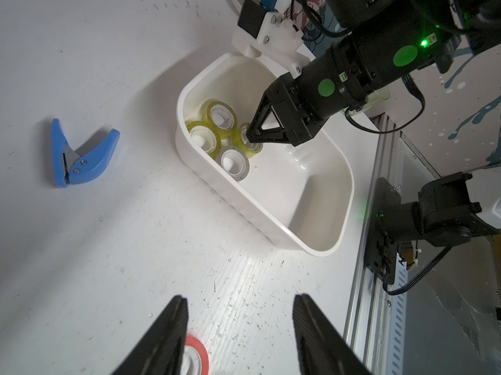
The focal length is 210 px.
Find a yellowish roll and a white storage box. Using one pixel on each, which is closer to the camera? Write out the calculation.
Yellowish roll: pixel (250, 149), depth ≈ 28.6 cm
White storage box: pixel (292, 197), depth ≈ 33.1 cm
Compare the depths: 28.6 < 33.1
Closer: yellowish roll
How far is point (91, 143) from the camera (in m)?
0.22
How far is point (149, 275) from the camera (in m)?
0.21
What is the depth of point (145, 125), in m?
0.25
